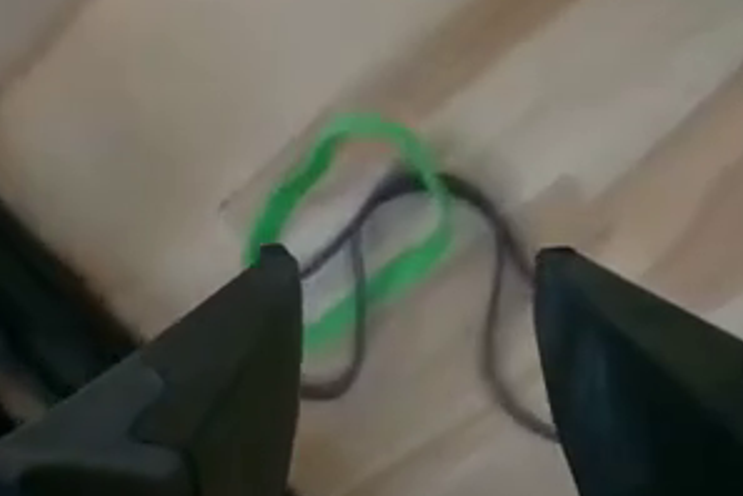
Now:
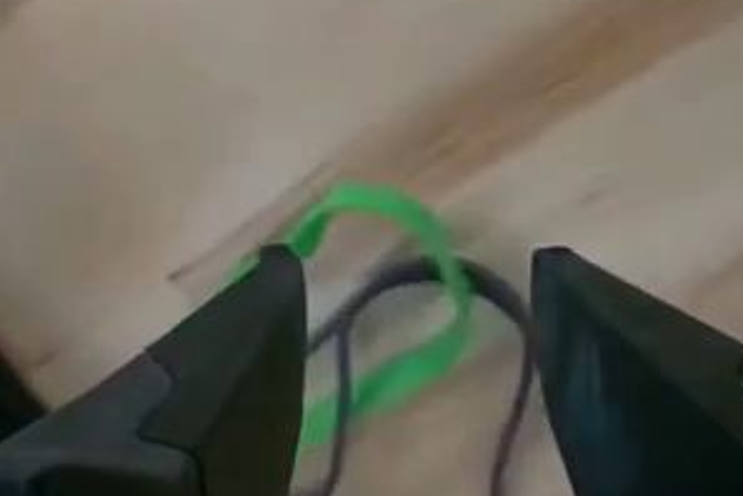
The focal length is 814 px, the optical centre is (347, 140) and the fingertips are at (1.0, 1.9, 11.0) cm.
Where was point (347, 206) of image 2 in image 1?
[350, 136]
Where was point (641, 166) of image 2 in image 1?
[572, 83]
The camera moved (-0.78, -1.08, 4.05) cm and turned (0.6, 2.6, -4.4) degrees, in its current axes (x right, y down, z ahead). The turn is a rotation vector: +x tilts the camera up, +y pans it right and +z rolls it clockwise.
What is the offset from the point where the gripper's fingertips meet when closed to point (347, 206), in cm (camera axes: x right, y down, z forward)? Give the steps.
Same point in image 1: (350, 136)
Lens distortion: small
With the camera's turn undone = (350, 136) rotated by (-0.6, -2.6, 4.4) degrees = (313, 143)
Disparity in y = 143 − 206 = -63 px
Pixels from centre = 143 − 140 = 3 px
Depth = (focal length × move down − pixels from centre × move ahead) ÷ disparity = (814 × (-1.08) − 3 × 4.05) ÷ (-63) = (-879.12 − 12.15) ÷ (-63) = -891.27 ÷ (-63) = 14.1 cm
Right of the camera = (x − centre x) × depth ÷ focal length = (347 − 347) × 14.1 ÷ 814 = 0.0 cm
Down from the camera = (y − centre y) × depth ÷ focal length = (206 − 140) × 14.1 ÷ 814 = 1.1 cm
From the fingertips = (right, down, depth) − fingertips = (0.0, 1.1, 14.1) − (1.0, 1.9, 11.0) = (-1.0, -0.8, 3.1) cm
Between the fingers? no
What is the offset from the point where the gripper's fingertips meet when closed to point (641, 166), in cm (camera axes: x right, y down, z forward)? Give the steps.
Same point in image 1: (572, 83)
Lens distortion: small
With the camera's turn undone = (572, 83) rotated by (-0.6, -2.6, 4.4) degrees = (536, 108)
Disparity in x = 536 − 641 = -105 px
Pixels from centre = 536 − 347 = 189 px
Depth = (focal length × move right − pixels from centre × move ahead) ÷ disparity = (814 × (-0.78) − 189 × 4.05) ÷ (-105) = (-634.92 − 765.45) ÷ (-105) = -1400.37 ÷ (-105) = 13.3 cm
Right of the camera = (x − centre x) × depth ÷ focal length = (641 − 347) × 13.3 ÷ 814 = 4.8 cm
Down from the camera = (y − centre y) × depth ÷ focal length = (166 − 140) × 13.3 ÷ 814 = 0.4 cm
From the fingertips = (right, down, depth) − fingertips = (4.8, 0.4, 13.3) − (1.0, 1.9, 11.0) = (3.8, -1.5, 2.3) cm
Between the fingers? no
